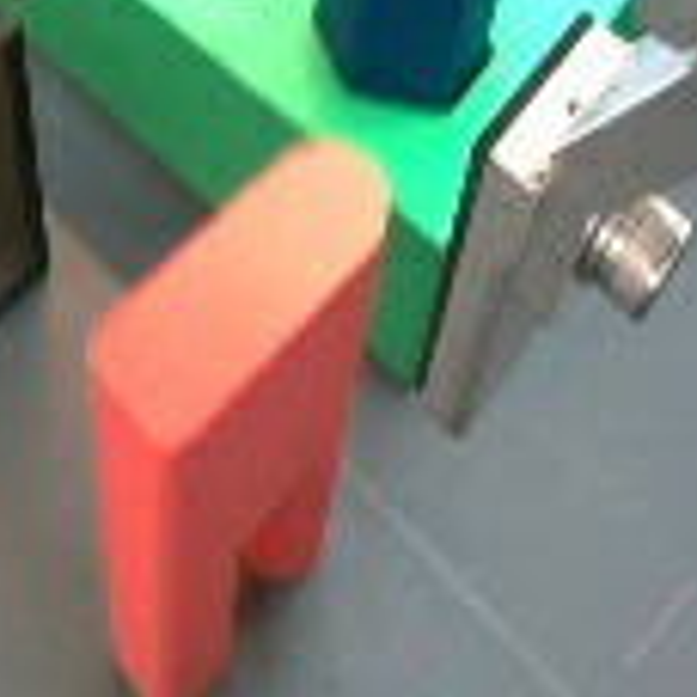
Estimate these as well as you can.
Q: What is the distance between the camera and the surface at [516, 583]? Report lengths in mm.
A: 269 mm
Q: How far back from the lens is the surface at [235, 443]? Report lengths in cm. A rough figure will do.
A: 17 cm
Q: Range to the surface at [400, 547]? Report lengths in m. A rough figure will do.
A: 0.27 m
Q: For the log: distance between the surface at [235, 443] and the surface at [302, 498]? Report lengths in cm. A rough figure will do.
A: 6 cm
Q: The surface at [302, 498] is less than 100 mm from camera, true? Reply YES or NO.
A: NO
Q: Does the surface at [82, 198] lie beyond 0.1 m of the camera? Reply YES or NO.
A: YES
